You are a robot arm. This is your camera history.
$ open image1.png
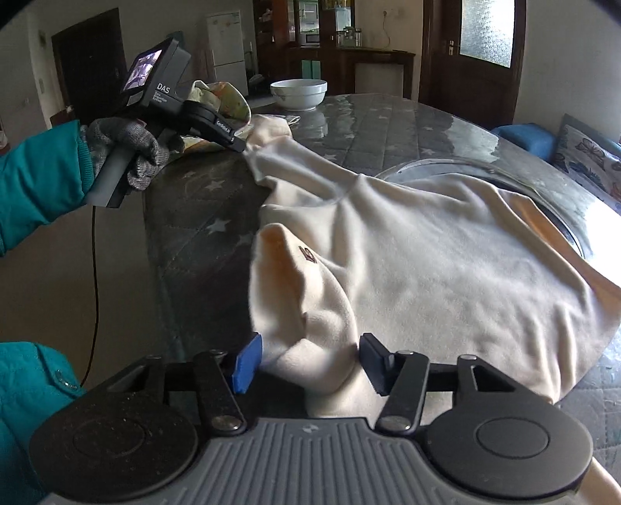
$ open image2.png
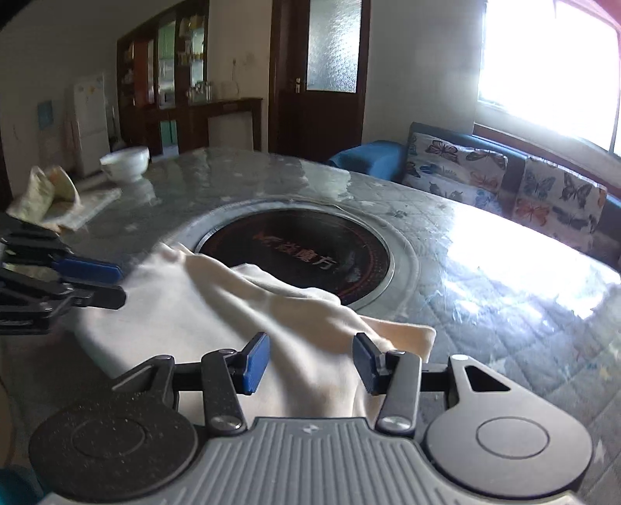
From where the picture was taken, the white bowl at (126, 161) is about 529 millimeters away.
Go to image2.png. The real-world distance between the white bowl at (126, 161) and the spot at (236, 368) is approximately 655 millimeters.
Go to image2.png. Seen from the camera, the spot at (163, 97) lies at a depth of 3258 millimeters.
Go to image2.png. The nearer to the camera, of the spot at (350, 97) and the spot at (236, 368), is the spot at (236, 368).
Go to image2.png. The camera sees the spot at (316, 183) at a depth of 536 millimeters.
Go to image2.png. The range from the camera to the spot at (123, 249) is 324 millimeters.
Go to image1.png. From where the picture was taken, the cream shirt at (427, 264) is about 218 millimeters away.
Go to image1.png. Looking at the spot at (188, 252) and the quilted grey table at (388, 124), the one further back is the quilted grey table at (388, 124).
